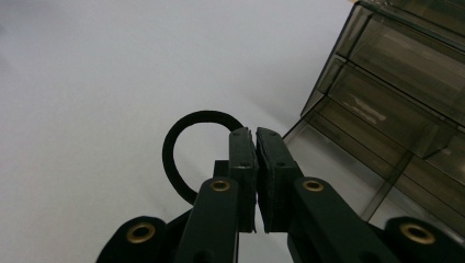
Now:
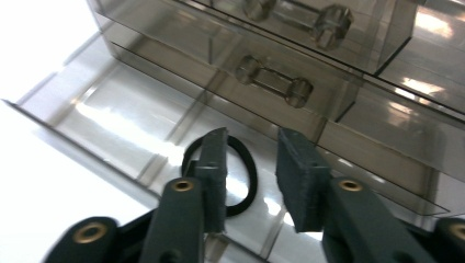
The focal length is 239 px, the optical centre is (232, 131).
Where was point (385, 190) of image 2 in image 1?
out of view
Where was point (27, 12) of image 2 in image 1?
[227, 63]
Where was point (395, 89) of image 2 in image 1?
out of view
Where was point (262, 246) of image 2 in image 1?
out of view
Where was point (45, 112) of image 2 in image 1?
hidden
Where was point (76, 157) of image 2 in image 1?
hidden
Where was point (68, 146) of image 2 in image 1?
hidden
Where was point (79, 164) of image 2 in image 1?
hidden
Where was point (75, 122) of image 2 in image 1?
hidden
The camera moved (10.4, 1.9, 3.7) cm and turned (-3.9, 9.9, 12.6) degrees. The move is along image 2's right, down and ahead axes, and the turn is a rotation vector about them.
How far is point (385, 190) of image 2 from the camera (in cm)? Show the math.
Match in image 1: out of view, so can't triangulate
Depth: about 14.0 cm
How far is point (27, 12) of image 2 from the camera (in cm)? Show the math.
Match in image 1: (227, 63)
Lens distortion: small
With the camera's turn undone = (227, 63) rotated by (3.9, -9.9, -12.6) degrees = (167, 51)
Parallax in x = 167 - 27 = 140 px
Pixels from centre = 167 - 232 = -65 px
Depth = (focal length * move right - pixels from centre * move ahead) / parallax = (239 * 10.4 - (-65) * 3.7) / 140 = (2485.6 - (-240.5)) / 140 = 2726.1 / 140 = 19.5 cm
